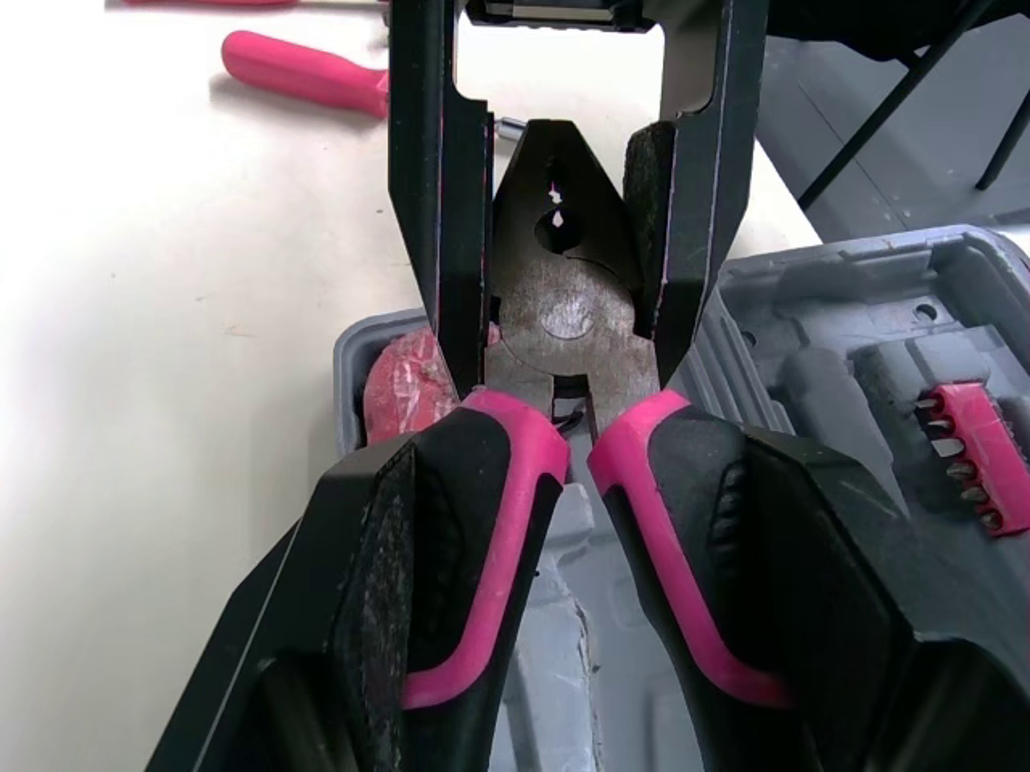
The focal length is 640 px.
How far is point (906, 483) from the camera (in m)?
0.189
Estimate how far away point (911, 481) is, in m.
0.189
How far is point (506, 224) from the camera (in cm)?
10.3
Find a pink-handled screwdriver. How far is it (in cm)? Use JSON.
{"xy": [306, 73], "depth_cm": 27.7}
